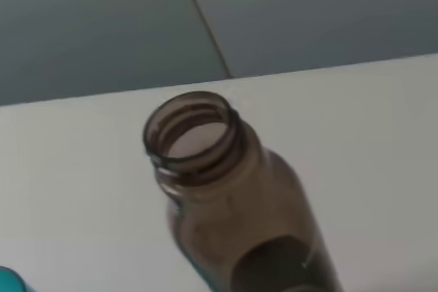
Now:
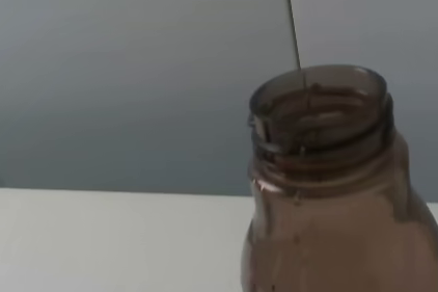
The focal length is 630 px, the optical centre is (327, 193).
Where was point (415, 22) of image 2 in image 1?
out of view
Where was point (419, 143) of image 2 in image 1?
[313, 13]
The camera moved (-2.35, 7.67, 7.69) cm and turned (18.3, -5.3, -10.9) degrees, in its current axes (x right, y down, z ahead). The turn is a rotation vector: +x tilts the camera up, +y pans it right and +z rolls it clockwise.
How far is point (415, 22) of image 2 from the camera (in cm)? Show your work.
Match in image 1: out of view, so can't triangulate
Depth by eye ≈ 49.6 cm
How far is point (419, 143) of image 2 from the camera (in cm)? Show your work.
Match in image 1: (313, 13)
Lens distortion: small
With the camera's turn undone = (313, 13) rotated by (-18.3, 5.3, 10.9) degrees = (385, 224)
Shift in y = 224 - 143 = 81 px
Pixels from centre = 224 - 193 = 31 px
Depth = (focal length × move down - pixels from centre × move ahead) / shift = (630 × 7.67 - 31 × 7.69) / 81 = (4832.1 - 238.39) / 81 = 4593.71 / 81 = 56.7 cm
